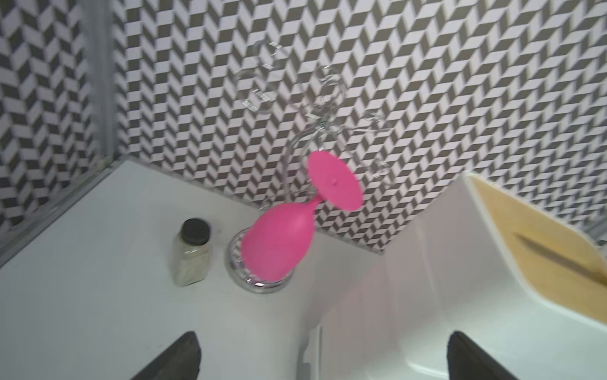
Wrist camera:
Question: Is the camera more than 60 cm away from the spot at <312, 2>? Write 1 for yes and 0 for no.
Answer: 0

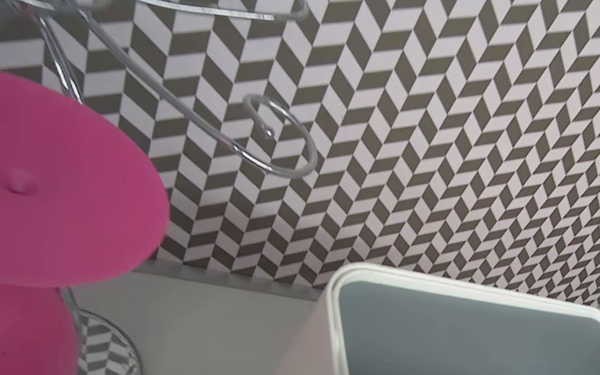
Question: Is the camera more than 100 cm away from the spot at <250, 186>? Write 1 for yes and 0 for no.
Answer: 0

